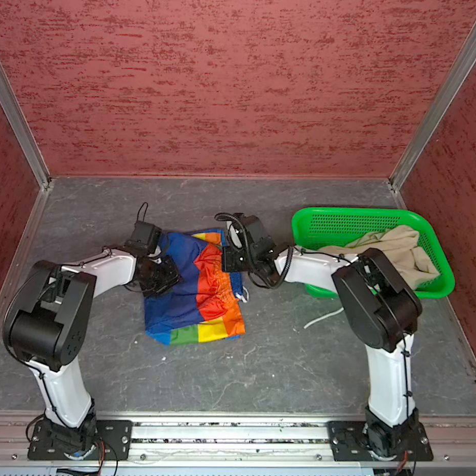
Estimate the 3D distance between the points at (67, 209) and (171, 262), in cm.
45.7
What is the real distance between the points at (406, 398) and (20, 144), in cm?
115.8
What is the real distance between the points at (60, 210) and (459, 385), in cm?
115.0
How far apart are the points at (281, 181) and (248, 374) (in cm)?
64.3
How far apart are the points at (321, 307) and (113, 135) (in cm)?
77.8
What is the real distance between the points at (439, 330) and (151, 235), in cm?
74.5
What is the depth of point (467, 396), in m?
0.824
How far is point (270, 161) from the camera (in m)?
1.216
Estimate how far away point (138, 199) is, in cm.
118.0
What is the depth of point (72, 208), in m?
1.156
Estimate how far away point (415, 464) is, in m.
0.696
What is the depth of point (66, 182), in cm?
123.0
